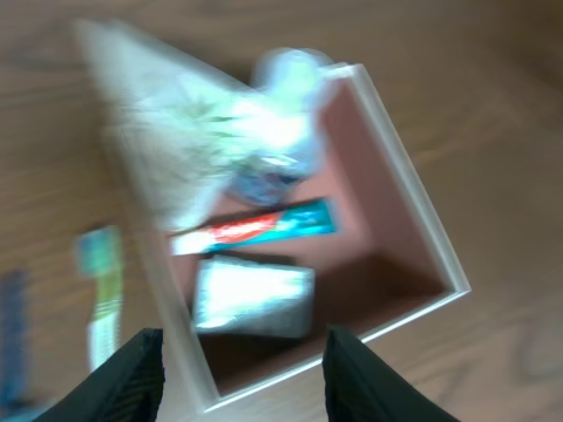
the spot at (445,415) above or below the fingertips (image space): Below.
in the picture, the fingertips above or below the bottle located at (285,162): Below.
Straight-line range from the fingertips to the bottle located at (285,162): 17.2 centimeters.
